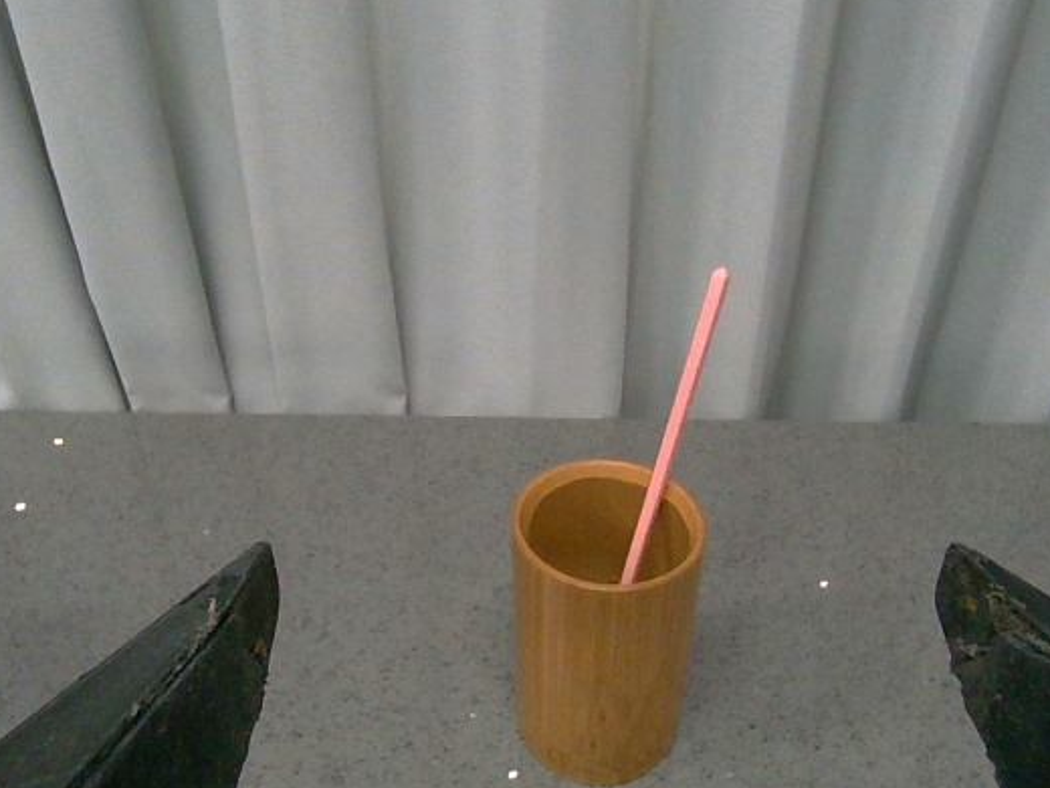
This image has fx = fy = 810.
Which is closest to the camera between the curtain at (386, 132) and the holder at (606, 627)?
the holder
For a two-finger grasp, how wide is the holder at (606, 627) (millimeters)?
74 millimeters
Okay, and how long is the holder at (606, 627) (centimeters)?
14.9 centimeters
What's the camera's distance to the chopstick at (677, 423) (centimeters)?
34.8 centimeters
